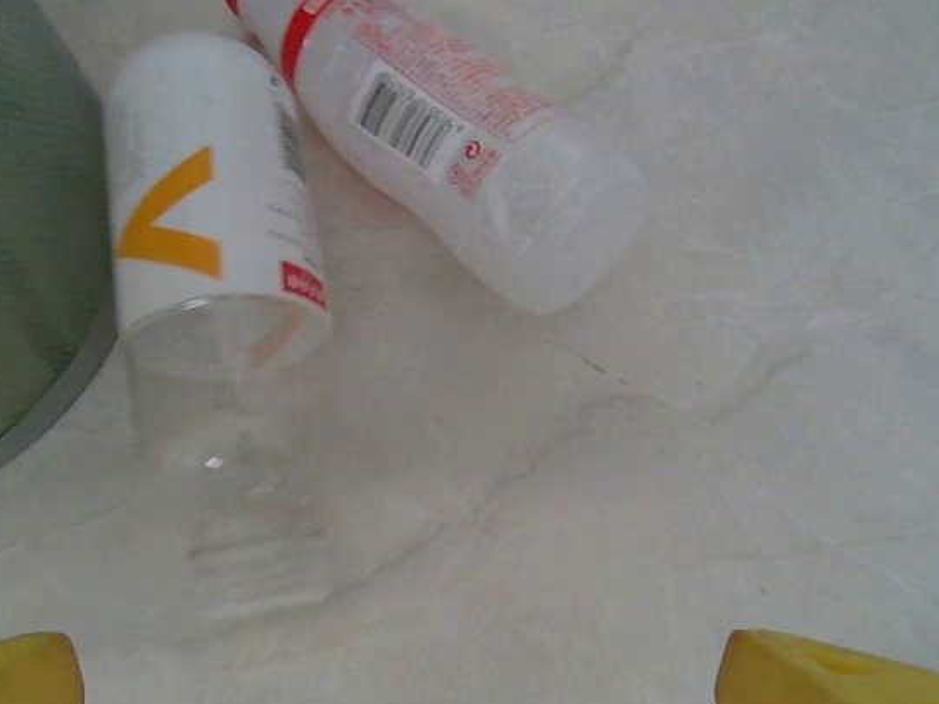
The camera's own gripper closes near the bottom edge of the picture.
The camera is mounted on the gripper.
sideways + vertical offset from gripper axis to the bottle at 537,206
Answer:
Move the gripper 1.6in right and 1.6in up.
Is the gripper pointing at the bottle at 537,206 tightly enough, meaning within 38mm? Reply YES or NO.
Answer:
NO.
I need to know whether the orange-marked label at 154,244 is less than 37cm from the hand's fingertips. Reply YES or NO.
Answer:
YES.
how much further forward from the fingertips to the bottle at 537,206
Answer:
About 5.1in along the axis.
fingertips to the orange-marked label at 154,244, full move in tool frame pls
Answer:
Shift 2.8in left, 1.2in up and 5.2in forward.
